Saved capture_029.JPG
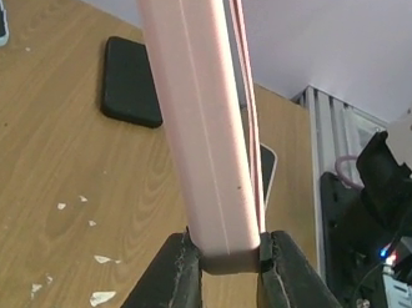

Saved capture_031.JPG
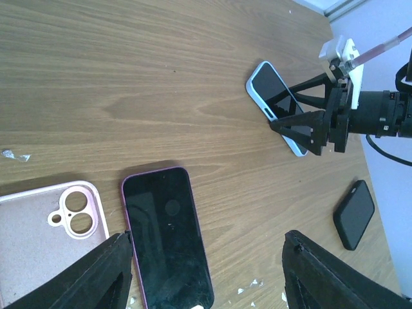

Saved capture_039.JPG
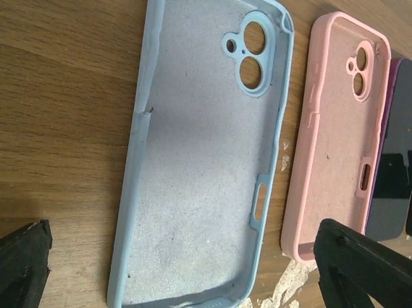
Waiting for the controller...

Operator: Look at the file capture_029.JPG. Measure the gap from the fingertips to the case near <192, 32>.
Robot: 4.9 centimeters.
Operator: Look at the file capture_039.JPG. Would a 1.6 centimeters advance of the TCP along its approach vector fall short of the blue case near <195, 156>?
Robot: Yes.
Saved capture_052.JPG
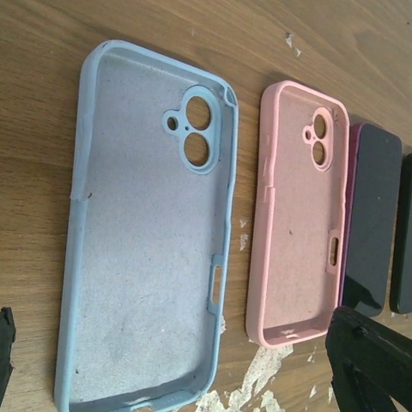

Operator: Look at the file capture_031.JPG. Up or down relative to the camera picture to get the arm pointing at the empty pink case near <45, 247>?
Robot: Down.
